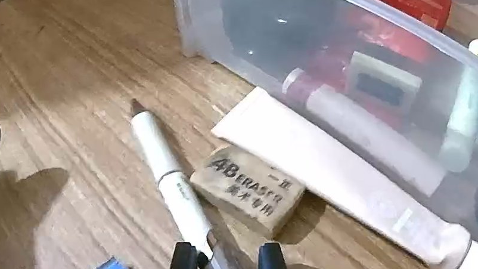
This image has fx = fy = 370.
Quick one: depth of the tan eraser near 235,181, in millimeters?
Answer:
140
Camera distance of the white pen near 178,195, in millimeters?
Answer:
140
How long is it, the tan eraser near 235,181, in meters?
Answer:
0.039
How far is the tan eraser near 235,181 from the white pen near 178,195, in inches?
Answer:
0.9
